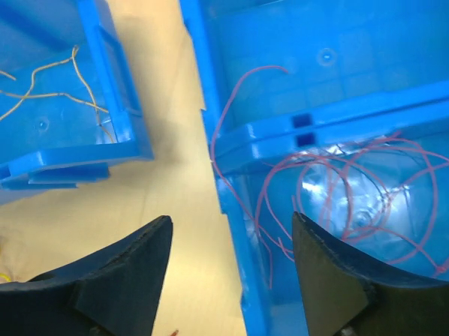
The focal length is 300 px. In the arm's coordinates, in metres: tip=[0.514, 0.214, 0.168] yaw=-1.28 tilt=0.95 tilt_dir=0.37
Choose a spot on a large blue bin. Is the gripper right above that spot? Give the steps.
Large blue bin: at (378, 67)
Where the gripper would land: (246, 214)
Gap right in the image ~ 0.119 m
Gap up in the image ~ 0.132 m
Image right, in the arm's axes = (cos(yaw), sin(yaw)) = (cos(-1.28), sin(-1.28)) = (0.287, -0.958)
Image up, in the arm's axes = (-sin(yaw), cos(yaw)) = (0.958, 0.287)
Move = gap right * image right + gap up * image up = 0.119 * (0.287, -0.958) + 0.132 * (0.958, 0.287) = (0.161, -0.076) m
New position = tip + move = (0.514, 0.214) + (0.161, -0.076) = (0.675, 0.138) m
Length of the move = sqrt(0.161**2 + (-0.076)**2) = 0.178 m
Lined up (within 0.02 m)? 0.178 >= 0.02, so no
